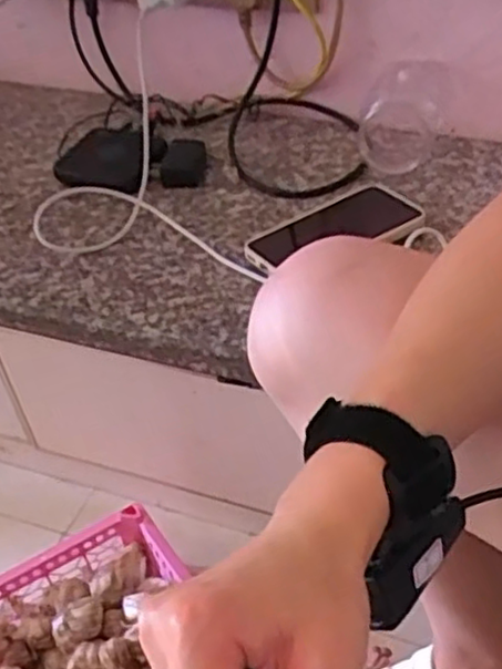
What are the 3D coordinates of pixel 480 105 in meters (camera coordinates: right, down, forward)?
(0.249, -0.245, 0.862)

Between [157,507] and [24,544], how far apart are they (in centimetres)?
16.1

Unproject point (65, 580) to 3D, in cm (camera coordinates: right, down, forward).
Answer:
(-18.4, 24.5, 75.1)

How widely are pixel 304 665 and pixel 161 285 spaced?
50.5 cm

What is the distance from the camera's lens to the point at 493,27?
81.8 cm

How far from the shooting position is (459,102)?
0.871 m

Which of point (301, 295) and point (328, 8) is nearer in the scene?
point (301, 295)

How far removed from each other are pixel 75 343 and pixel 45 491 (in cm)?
32.4

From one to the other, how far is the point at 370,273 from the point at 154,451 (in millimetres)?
424

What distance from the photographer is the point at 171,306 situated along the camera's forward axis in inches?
26.84

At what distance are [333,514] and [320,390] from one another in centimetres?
13.1

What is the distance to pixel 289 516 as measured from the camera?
0.289 metres

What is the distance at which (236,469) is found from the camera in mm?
740

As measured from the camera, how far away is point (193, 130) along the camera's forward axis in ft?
3.051

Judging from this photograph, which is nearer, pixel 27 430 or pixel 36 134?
pixel 27 430

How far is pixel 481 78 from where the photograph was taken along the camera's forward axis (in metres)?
0.847

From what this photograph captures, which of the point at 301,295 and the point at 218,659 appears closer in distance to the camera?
the point at 218,659

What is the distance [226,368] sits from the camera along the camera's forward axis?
0.635 meters

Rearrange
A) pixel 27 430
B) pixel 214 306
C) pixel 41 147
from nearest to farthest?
pixel 214 306 < pixel 27 430 < pixel 41 147

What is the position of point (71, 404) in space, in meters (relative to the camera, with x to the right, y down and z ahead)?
(-0.180, 0.072, 0.778)

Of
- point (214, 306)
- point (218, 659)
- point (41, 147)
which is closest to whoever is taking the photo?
point (218, 659)

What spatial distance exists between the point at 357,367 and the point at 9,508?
26.30 inches

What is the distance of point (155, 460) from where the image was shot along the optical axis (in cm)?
78.1
